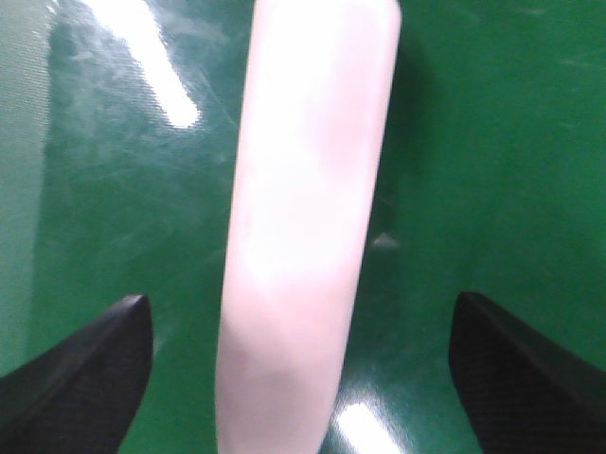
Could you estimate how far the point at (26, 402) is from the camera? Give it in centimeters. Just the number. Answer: 7.0
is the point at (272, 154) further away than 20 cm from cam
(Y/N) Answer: N
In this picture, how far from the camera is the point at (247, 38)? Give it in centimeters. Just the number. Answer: 17.6
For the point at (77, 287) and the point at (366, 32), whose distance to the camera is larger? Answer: point at (77, 287)
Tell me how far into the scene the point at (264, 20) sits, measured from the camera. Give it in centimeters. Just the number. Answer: 12.0
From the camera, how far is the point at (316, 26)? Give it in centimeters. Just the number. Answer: 11.4
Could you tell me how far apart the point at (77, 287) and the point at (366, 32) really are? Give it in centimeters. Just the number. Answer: 15.5
